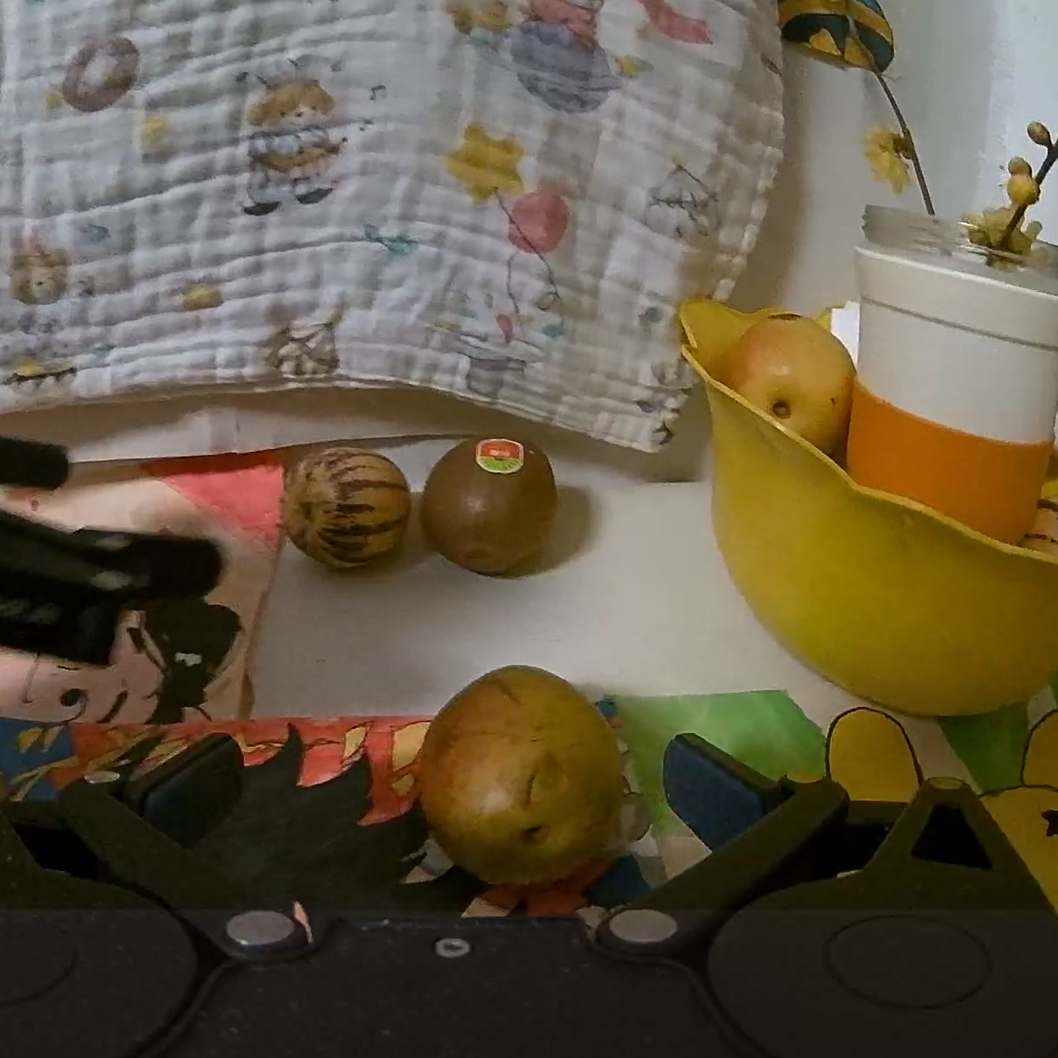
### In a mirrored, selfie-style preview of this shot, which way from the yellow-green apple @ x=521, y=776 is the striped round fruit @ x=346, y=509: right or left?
right

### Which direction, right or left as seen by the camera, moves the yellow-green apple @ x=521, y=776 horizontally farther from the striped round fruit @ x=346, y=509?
right

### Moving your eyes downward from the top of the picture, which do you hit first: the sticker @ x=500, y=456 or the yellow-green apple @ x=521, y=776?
the sticker

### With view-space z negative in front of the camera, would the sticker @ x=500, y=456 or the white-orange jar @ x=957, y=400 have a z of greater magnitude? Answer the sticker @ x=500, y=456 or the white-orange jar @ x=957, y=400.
the sticker

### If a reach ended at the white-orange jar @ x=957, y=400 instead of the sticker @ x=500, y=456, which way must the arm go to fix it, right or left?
left

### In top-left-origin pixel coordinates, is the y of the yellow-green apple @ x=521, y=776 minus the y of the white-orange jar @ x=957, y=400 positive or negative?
positive

